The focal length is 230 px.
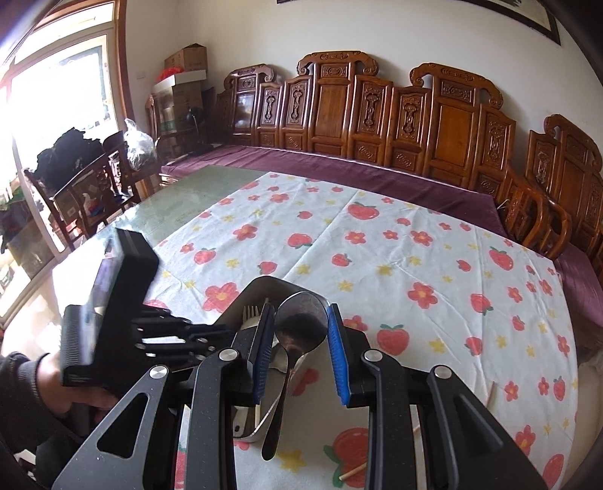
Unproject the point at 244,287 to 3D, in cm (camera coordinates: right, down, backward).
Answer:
(-9.6, 5.6, -38.7)

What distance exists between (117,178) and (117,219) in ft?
3.198

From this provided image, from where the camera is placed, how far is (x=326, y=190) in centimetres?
65.1

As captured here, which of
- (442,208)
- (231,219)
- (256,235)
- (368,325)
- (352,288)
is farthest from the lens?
(442,208)

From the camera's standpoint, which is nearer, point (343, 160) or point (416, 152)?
point (416, 152)

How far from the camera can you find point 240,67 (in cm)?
131.5

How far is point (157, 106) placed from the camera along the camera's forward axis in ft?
4.335

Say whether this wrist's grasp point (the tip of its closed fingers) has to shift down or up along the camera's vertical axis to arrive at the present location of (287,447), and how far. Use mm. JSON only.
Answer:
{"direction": "down", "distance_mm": 182}

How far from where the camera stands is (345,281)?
386 mm

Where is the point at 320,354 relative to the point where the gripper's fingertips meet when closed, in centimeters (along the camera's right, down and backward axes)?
(2.6, 9.7, -16.0)

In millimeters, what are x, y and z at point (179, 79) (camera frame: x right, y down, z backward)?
(-935, -1362, -1237)

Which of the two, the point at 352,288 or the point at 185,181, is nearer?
the point at 352,288

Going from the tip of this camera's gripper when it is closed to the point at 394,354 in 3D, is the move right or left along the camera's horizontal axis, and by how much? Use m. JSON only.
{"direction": "right", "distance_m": 0.127}

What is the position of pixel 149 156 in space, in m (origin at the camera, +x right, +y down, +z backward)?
(-1.165, -0.756, -1.409)

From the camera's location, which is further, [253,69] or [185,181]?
[253,69]

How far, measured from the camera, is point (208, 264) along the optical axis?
0.434 meters

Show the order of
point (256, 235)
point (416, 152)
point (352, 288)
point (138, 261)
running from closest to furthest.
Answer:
1. point (138, 261)
2. point (352, 288)
3. point (256, 235)
4. point (416, 152)

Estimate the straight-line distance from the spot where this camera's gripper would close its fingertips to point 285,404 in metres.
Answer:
0.182

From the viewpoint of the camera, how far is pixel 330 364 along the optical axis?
0.910ft

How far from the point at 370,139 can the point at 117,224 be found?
4.085 feet

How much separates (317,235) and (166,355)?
0.385m

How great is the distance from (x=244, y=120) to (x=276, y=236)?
1448 millimetres

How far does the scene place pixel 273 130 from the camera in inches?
55.72

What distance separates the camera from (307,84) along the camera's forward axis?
1.155 meters

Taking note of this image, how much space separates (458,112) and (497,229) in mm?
628

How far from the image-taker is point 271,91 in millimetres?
1297

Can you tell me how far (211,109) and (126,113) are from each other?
2.586 feet
